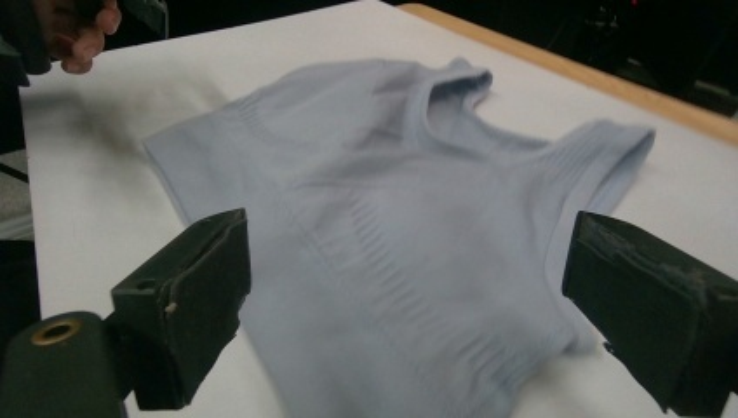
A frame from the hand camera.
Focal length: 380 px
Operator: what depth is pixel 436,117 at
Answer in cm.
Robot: Approximately 33.3 cm
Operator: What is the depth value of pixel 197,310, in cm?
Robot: Approximately 6.9 cm
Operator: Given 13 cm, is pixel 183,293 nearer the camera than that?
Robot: Yes
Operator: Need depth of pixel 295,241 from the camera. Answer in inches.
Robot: Approximately 8.8 in
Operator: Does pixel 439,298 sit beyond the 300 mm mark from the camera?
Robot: No
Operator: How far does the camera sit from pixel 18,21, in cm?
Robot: Approximately 24.5 cm
